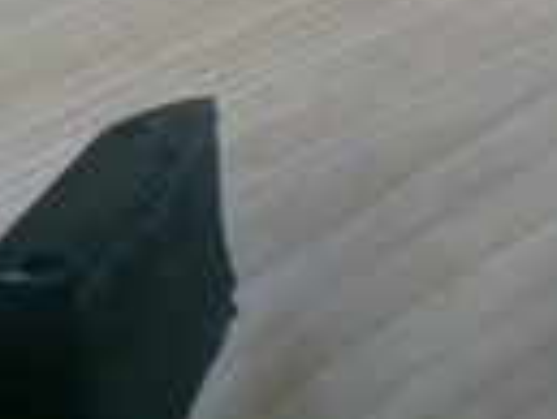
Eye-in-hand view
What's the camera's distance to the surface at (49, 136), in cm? 13.7
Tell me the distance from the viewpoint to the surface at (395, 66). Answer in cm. 13.6
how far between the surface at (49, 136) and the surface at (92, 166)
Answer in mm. 56
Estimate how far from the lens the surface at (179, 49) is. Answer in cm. 14.1
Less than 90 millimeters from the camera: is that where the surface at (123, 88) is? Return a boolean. false
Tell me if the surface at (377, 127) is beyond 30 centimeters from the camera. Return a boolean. false
